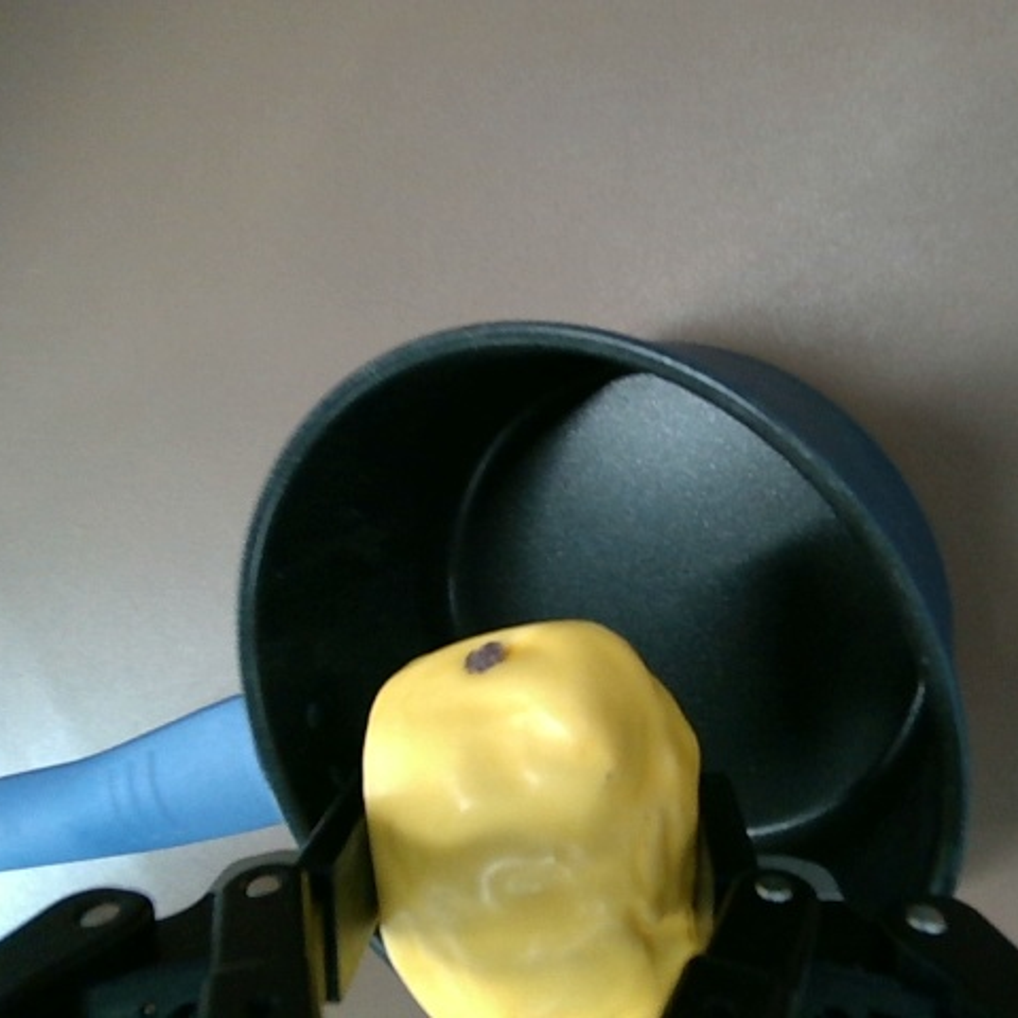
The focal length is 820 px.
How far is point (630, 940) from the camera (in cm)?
12.9
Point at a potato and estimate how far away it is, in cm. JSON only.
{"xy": [533, 815], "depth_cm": 12.5}
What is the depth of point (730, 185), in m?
0.219
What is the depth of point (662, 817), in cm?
13.3
